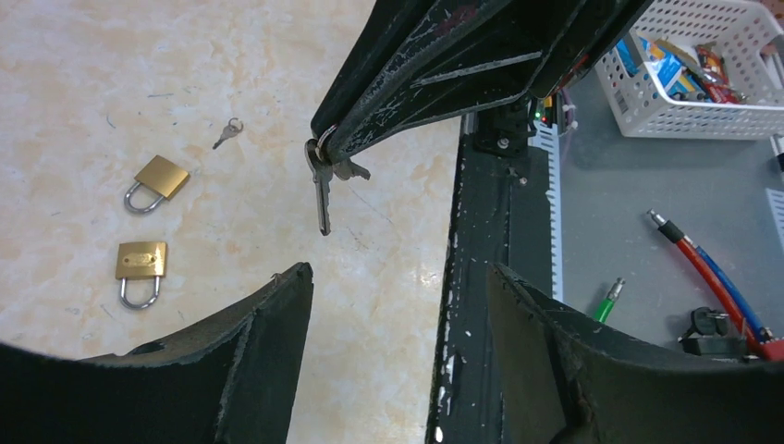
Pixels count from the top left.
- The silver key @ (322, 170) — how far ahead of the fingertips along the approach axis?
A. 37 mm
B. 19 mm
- B
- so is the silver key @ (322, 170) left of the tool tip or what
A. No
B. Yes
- B
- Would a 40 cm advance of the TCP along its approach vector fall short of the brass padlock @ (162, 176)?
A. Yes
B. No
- B
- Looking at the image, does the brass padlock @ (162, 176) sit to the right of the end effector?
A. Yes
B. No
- B
